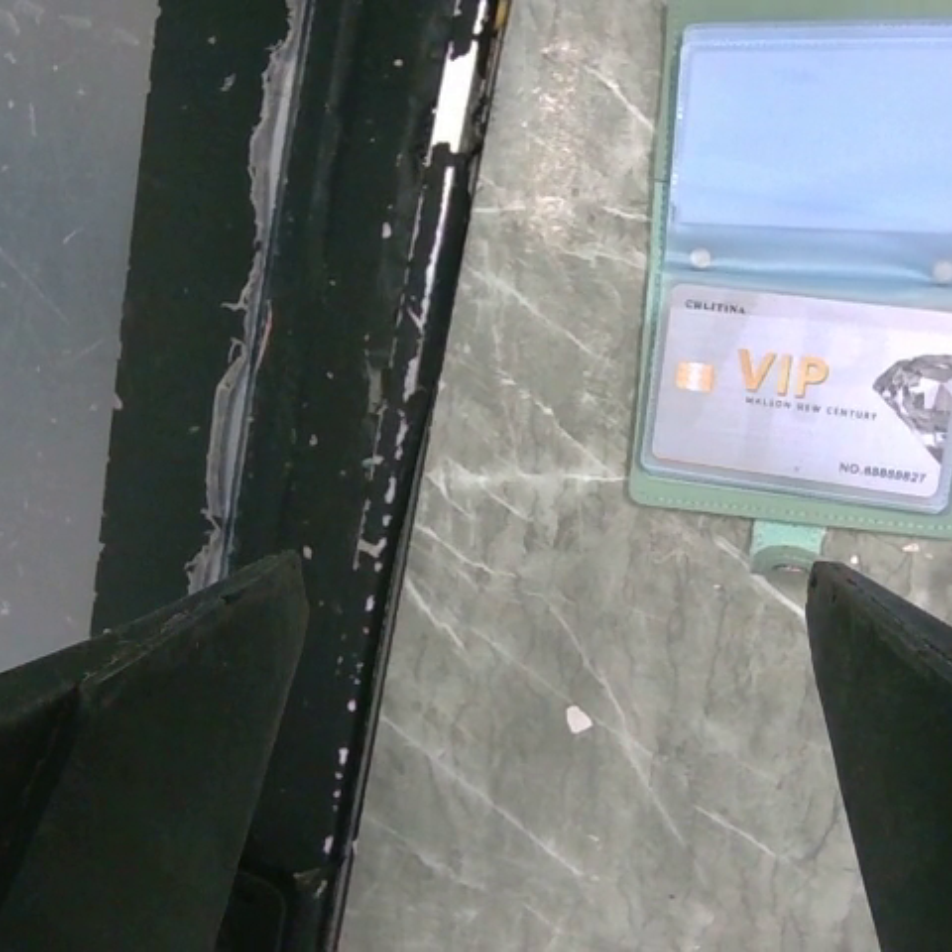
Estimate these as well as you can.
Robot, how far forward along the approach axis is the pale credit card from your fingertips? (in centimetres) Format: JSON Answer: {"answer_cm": 10.5}
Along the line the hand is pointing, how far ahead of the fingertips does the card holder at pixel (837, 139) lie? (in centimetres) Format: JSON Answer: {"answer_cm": 14.8}
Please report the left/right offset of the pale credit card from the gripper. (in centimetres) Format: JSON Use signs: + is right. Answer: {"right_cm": 7.4}
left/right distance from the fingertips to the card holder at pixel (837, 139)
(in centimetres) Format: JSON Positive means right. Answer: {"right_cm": 7.8}
